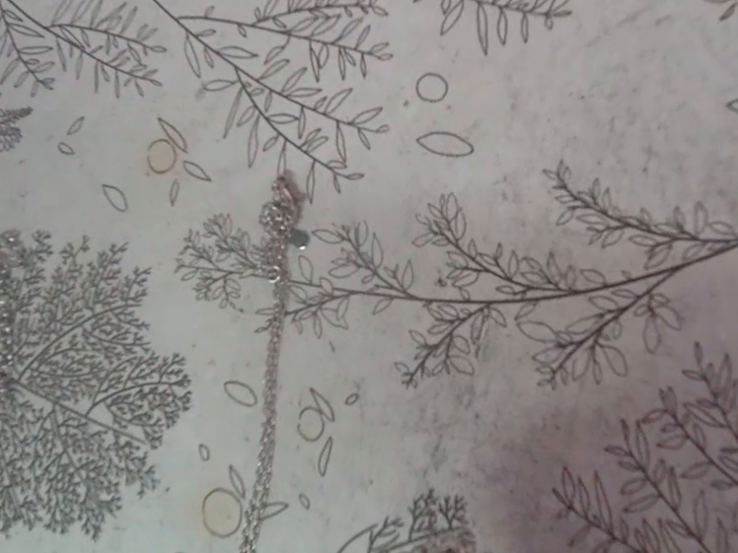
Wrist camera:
far object pixel (x=679, y=446) vs pixel (x=396, y=107)	pixel (x=396, y=107)
lens-to-pixel (x=405, y=377) distance	12.9 cm
pixel (x=589, y=65) distance from lens	12.1 cm
pixel (x=556, y=484) depth estimate	11.9 cm
viewer distance to pixel (x=20, y=469)	15.5 cm
pixel (x=87, y=505) z-depth	14.9 cm
